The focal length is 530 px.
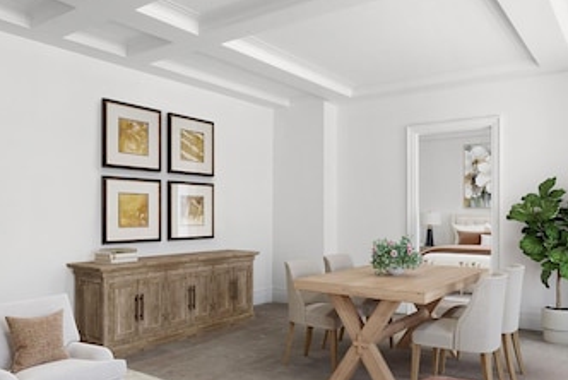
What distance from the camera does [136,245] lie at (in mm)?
5407

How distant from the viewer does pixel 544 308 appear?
5594 mm

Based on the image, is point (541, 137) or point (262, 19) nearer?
point (262, 19)

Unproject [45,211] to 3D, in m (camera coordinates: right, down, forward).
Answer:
(-2.12, 0.19, 4.43)

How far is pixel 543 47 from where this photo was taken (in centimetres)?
519

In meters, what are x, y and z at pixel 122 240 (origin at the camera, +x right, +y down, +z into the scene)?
(-1.65, 0.52, 5.16)

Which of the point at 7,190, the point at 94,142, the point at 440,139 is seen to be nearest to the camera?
the point at 7,190

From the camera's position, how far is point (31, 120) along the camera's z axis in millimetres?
4344

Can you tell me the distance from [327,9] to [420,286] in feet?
6.93

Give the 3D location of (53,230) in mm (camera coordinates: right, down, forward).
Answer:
(-2077, 362, 4500)

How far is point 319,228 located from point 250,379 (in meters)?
3.31

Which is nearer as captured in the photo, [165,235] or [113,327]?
[113,327]

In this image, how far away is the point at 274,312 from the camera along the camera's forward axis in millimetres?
6658

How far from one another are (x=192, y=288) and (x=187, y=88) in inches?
92.5

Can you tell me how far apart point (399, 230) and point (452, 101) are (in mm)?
1646

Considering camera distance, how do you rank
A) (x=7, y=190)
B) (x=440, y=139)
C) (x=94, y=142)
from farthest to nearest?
(x=440, y=139), (x=94, y=142), (x=7, y=190)

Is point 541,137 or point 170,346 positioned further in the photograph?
point 541,137

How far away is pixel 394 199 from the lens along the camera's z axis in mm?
6910

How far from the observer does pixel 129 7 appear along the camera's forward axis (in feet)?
12.2

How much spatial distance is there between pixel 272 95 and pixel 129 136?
7.81ft

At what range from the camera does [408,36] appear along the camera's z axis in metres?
5.11

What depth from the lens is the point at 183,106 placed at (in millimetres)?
6077

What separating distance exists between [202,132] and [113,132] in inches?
55.4
